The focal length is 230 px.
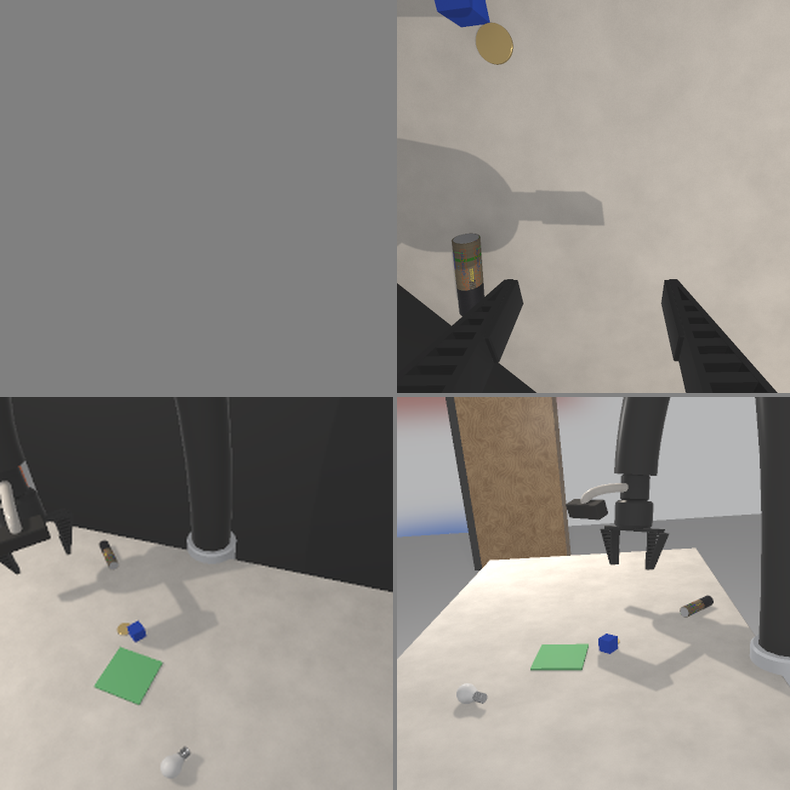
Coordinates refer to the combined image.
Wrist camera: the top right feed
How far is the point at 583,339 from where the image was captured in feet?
0.689

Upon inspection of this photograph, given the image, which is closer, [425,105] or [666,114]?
[666,114]

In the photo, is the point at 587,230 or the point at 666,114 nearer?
the point at 666,114

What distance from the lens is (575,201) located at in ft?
0.575

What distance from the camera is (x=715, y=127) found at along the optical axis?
0.147 meters

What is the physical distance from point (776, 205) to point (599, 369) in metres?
0.215

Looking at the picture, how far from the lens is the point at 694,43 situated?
0.447 feet

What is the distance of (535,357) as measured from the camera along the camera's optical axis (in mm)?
222

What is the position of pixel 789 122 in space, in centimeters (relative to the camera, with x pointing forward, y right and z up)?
(14.0, 13.5, 5.1)

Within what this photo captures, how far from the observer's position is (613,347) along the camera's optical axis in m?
0.209

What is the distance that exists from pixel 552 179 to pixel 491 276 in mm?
103

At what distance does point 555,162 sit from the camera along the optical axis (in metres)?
0.169

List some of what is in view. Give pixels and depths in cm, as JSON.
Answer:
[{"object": "battery", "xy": [467, 270], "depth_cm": 18.3}, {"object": "coin", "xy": [494, 43], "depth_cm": 15.1}, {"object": "block", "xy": [463, 8], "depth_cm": 13.3}]

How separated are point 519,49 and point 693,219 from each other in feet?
0.555

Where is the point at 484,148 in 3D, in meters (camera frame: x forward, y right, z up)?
(0.173, -0.078, 0.035)

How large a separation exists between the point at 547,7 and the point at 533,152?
0.091 m

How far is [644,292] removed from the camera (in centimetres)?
18.9
